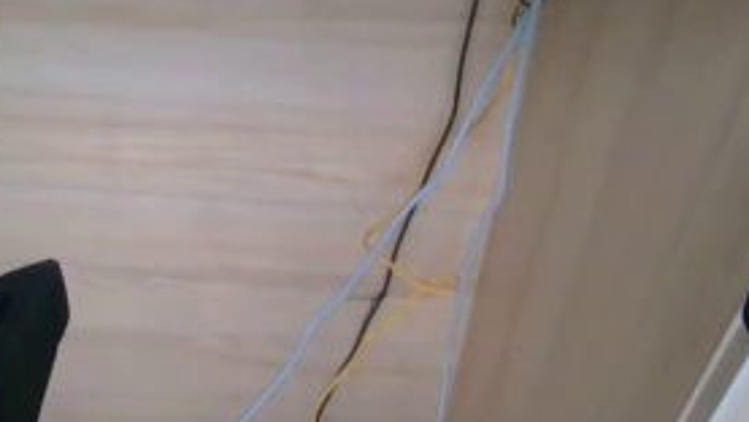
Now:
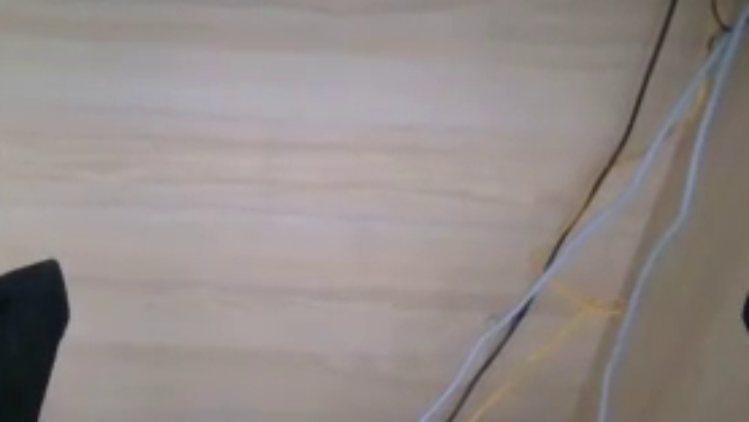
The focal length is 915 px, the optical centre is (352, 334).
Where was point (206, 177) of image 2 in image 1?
[46, 154]
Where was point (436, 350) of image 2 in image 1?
[301, 331]
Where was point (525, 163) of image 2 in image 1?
[361, 142]
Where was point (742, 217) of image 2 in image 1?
[544, 194]
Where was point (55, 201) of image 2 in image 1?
out of view
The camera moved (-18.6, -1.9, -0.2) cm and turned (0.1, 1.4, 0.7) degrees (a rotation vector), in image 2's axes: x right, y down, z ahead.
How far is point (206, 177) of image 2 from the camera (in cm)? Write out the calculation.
Same point in image 1: (46, 154)
Lens distortion: small
Without the rotation = (46, 154) rotated by (-0.1, -1.4, -0.7) degrees = (19, 158)
Shift in x = 19 - 206 = -187 px
Pixels from centre = 19 - 352 = -333 px
Depth = (focal length · move right - pixels from centre · move ahead) / shift = (915 · (-18.6) - (-333) · (-0.2)) / (-187) = (-17019 - 66.6) / (-187) = -17085.6 / (-187) = 91.4 cm
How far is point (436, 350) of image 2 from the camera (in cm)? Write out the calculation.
Same point in image 1: (301, 331)
Lens distortion: small
Without the rotation = (301, 331) rotated by (-0.1, -1.4, -0.7) degrees = (279, 333)
Shift in x = 279 - 436 = -157 px
Pixels from centre = 279 - 352 = -73 px
Depth = (focal length · move right - pixels from centre · move ahead) / shift = (915 · (-18.6) - (-73) · (-0.2)) / (-157) = (-17019 - 14.6) / (-157) = -17033.6 / (-157) = 108.5 cm
